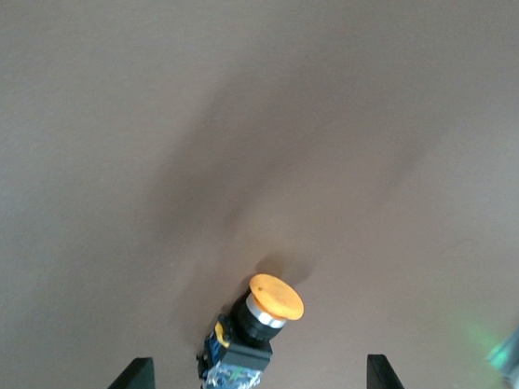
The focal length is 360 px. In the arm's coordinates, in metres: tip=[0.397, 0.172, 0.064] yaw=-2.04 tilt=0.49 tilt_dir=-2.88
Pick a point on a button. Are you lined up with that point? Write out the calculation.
Button: at (254, 331)
Spot straight below the gripper: (228, 279)
Offset right in the image ≈ 0.008 m
Offset up in the image ≈ -0.023 m
Image right, in the arm's axes = (cos(yaw), sin(yaw)) = (cos(-2.04), sin(-2.04)) = (-0.452, -0.892)
Image up, in the arm's axes = (-sin(yaw), cos(yaw)) = (0.892, -0.452)
Move = offset right × image right + offset up × image up = 0.008 × (-0.452, -0.892) + (-0.023) × (0.892, -0.452) = (-0.024, 0.003) m
Goal = tip + move = (0.397, 0.172) + (-0.024, 0.003) = (0.373, 0.175) m
Length of the move = √((-0.024)² + 0.003²) = 0.024 m
Lined up (within 0.02 m)? 0.024 ≥ 0.02, so no
